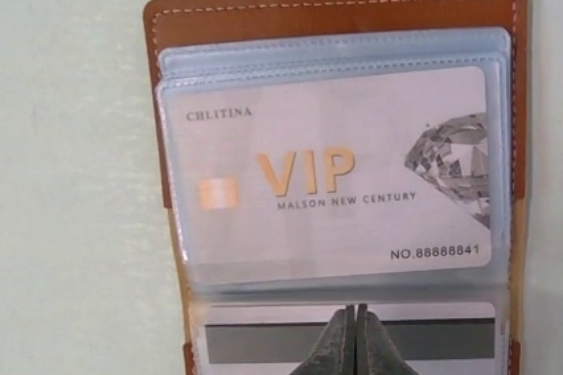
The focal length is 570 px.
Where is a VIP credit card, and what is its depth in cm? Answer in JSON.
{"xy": [329, 169], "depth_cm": 15.5}
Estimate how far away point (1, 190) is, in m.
0.176
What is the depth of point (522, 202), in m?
0.163
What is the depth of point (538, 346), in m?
0.176
